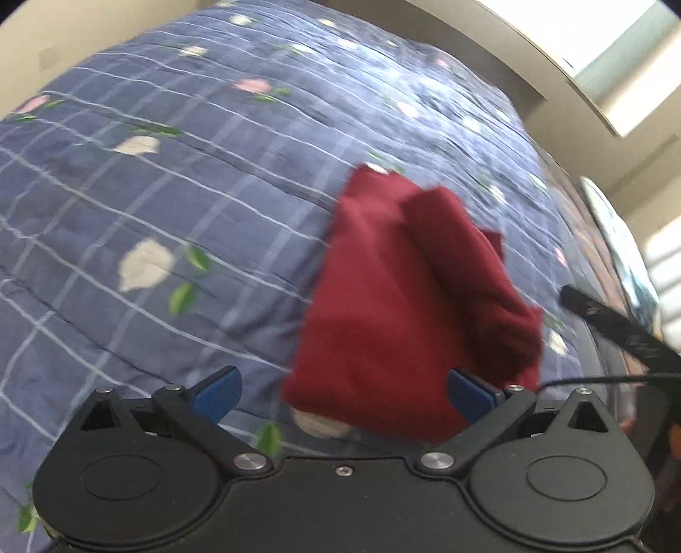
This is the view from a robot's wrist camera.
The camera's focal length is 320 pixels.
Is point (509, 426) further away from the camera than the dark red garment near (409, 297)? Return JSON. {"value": false}
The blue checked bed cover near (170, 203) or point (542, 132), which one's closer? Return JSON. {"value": "blue checked bed cover near (170, 203)"}
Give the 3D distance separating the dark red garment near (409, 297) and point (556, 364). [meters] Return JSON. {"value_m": 0.294}
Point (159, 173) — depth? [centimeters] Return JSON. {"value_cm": 26.0}
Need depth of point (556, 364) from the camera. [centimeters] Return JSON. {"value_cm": 36.6}
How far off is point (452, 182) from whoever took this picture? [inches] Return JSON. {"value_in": 17.2}
